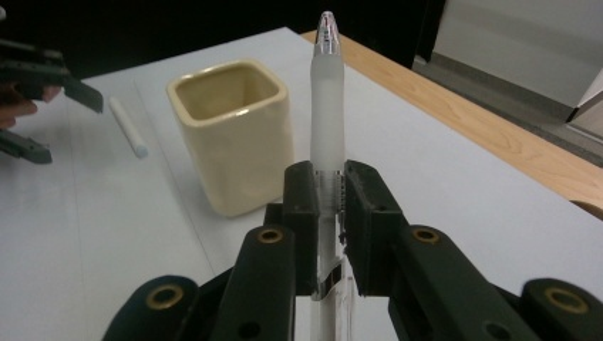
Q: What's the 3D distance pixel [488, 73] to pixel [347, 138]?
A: It's about 155.6 cm.
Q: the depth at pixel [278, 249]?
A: It's roughly 6.4 cm from the lens.
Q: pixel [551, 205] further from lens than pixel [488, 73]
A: No
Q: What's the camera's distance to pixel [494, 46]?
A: It's about 146.9 cm away.
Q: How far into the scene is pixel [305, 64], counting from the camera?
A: Depth: 48.9 cm.
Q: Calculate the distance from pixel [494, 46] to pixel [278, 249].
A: It's about 179.2 cm.
